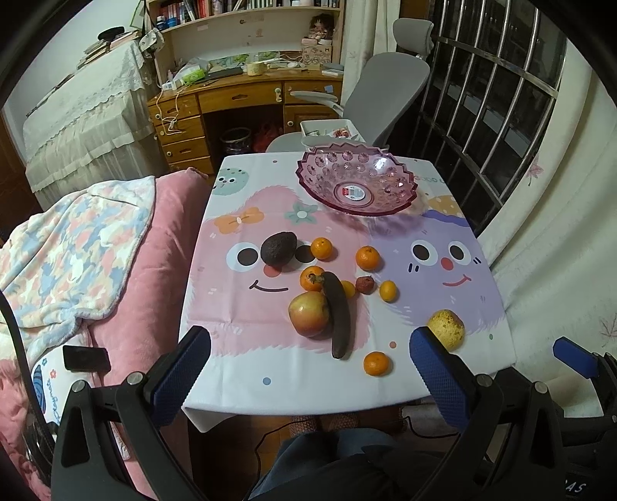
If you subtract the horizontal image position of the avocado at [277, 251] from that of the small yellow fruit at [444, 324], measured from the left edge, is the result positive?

yes

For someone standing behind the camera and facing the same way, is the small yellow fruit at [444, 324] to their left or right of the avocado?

right

